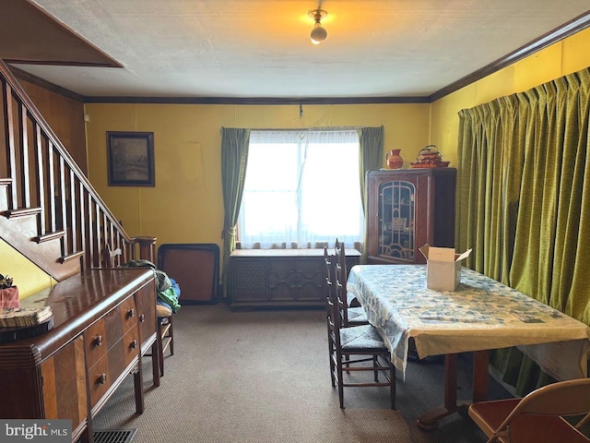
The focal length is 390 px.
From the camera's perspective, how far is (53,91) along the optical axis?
3.94m

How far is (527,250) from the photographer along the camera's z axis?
105 inches

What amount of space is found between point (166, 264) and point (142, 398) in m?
2.37

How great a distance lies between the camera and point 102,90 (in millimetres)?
4238

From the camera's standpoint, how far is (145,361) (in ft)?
10.6

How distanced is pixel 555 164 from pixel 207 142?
3511mm

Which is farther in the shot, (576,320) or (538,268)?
(538,268)

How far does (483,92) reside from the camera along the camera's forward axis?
340 cm

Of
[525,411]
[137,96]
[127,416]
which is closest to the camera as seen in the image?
[525,411]

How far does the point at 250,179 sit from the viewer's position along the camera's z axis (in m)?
4.64

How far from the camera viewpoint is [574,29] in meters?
2.32

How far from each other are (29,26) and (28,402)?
229 centimetres

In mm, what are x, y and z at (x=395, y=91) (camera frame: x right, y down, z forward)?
(1108, -1435, 4297)

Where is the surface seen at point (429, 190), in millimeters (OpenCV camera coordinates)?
(1266, -291, 3660)

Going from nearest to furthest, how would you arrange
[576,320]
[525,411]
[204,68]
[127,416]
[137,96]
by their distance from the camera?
[525,411] → [576,320] → [127,416] → [204,68] → [137,96]

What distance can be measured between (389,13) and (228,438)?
103 inches

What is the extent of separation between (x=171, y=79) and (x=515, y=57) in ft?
9.71

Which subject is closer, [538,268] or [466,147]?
[538,268]

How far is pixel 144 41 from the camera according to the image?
106 inches

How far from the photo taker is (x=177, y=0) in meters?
2.05

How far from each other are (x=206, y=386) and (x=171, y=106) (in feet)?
10.5

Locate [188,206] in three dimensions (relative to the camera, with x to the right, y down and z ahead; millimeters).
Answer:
(-1290, -184, 4699)

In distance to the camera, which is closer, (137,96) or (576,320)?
(576,320)
